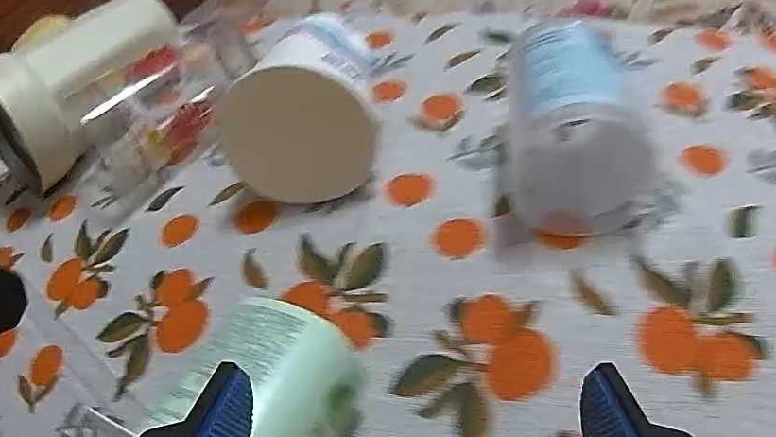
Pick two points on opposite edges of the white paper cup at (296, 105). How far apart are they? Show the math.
Physical size ≈ 7.0 cm
Opposite edges: (255, 62), (369, 179)
Apparent size = √((369 - 255)² + (179 - 62)²) = 163 px
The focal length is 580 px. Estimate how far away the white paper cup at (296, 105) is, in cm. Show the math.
Distance from the camera = focal length · physical size / apparent size = 580 · 7.0 / 163 = 24.9 cm
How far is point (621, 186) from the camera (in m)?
0.21
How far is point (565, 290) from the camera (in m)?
0.21
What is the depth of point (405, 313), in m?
0.22
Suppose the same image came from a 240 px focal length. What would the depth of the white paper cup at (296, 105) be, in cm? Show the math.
Distance from the camera = focal length · physical size / apparent size = 240 · 7.0 / 163 = 10.3 cm
